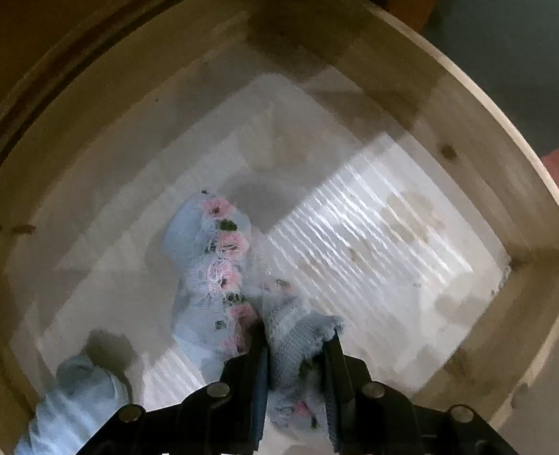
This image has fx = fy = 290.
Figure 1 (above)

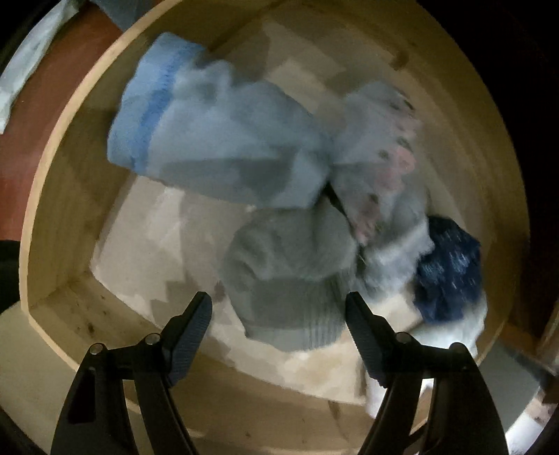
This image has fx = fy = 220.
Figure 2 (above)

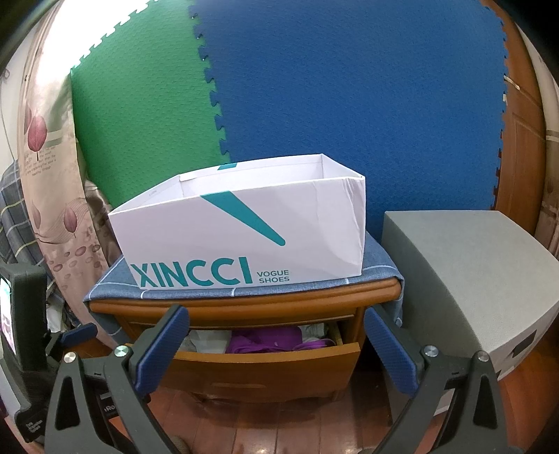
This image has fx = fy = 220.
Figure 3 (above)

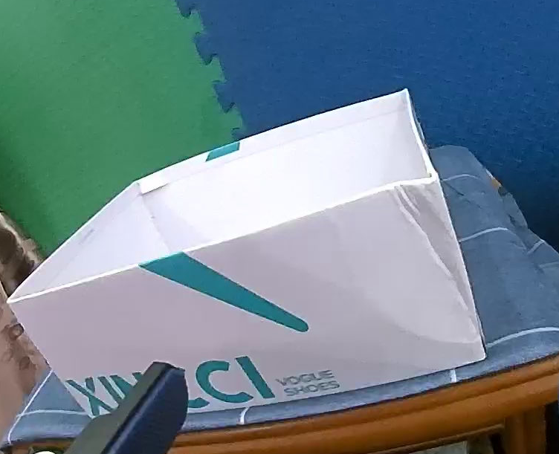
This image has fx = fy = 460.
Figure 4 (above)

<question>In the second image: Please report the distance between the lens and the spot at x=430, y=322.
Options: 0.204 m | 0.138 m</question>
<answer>0.138 m</answer>
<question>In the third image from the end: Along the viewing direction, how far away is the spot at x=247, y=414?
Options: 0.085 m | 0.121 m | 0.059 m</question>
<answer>0.121 m</answer>
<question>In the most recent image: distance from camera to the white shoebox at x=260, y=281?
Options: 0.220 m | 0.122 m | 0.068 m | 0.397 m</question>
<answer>0.220 m</answer>
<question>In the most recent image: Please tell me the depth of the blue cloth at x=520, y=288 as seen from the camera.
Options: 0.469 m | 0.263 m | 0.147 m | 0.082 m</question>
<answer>0.263 m</answer>
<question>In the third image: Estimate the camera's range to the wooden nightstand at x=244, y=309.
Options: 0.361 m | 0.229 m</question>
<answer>0.229 m</answer>
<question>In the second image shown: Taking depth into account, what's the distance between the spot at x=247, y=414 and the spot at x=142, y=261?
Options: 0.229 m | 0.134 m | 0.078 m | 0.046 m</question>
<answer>0.134 m</answer>
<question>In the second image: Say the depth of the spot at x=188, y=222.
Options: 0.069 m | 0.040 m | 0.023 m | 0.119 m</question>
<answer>0.119 m</answer>
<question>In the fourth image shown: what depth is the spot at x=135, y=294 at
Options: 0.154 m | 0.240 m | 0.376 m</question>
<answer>0.240 m</answer>
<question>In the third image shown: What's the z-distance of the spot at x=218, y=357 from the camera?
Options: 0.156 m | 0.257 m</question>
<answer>0.257 m</answer>
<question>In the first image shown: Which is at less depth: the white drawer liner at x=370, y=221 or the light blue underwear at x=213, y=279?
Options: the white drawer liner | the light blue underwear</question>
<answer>the light blue underwear</answer>
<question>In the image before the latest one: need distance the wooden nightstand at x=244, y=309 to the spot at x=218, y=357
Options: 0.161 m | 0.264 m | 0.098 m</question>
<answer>0.098 m</answer>
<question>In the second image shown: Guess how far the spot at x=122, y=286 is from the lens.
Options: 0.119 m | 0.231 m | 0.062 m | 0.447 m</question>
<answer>0.119 m</answer>
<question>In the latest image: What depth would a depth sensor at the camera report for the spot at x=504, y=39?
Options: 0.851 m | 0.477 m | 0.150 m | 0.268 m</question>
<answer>0.477 m</answer>
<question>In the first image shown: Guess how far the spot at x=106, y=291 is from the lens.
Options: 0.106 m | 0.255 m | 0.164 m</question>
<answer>0.164 m</answer>
